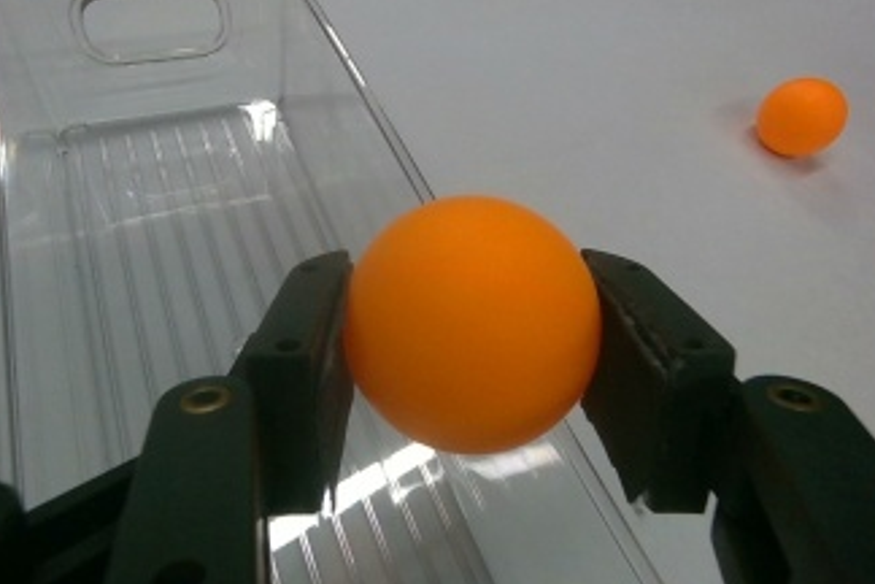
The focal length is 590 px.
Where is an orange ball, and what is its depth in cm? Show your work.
Position in the image: (803, 112)
Edges: (802, 79), (802, 155)
Size in pixels = 155 - 79 = 76 px
True size: about 3.8 cm
Depth = focal length * true size / size in pixels = 590 * 3.8 / 76 = 29.5 cm
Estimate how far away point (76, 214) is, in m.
0.22
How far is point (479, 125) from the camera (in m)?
0.28
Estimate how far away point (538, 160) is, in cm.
27.6
